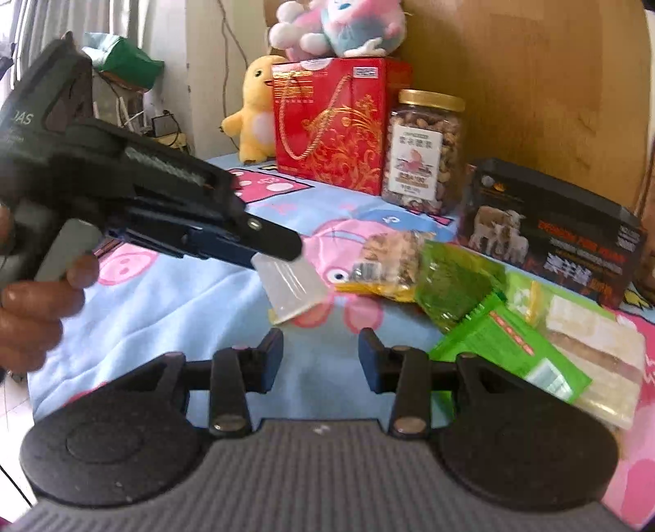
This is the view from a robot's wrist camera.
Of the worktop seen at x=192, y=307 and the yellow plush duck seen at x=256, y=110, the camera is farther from the yellow plush duck.
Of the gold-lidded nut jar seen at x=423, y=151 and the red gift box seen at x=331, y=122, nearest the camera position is the gold-lidded nut jar.
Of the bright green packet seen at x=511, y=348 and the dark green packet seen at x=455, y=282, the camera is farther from the dark green packet.
